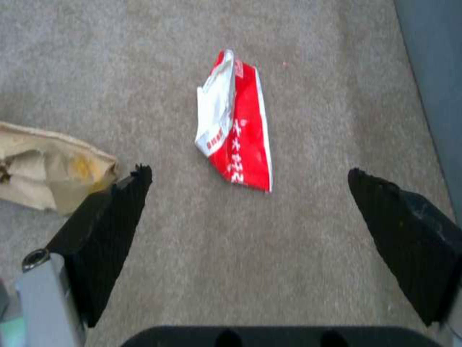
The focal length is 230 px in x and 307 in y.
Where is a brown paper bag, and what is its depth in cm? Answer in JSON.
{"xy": [50, 170], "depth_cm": 22.4}
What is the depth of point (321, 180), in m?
0.316
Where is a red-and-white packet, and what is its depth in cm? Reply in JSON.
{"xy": [231, 138], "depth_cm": 28.8}
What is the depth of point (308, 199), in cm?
30.4
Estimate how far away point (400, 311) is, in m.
0.263
